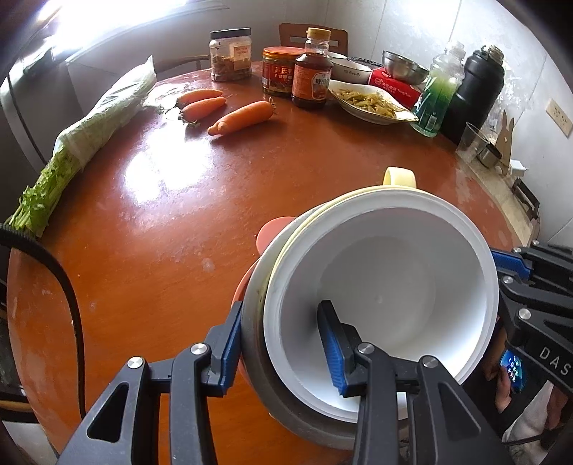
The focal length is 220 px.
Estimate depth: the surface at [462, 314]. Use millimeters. Approximately 91 mm.
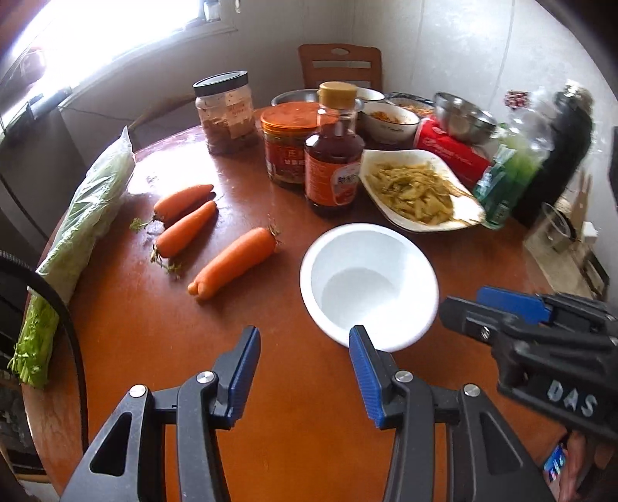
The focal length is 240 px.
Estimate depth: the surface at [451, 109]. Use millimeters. Approximately 246 mm.
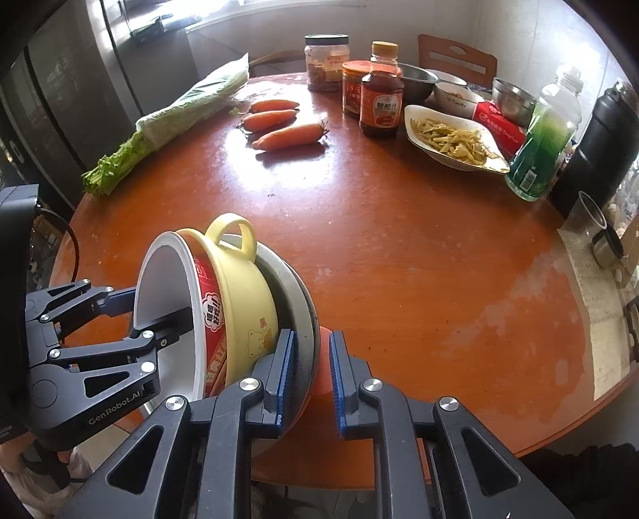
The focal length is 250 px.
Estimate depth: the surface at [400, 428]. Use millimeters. Approximately 55 mm.
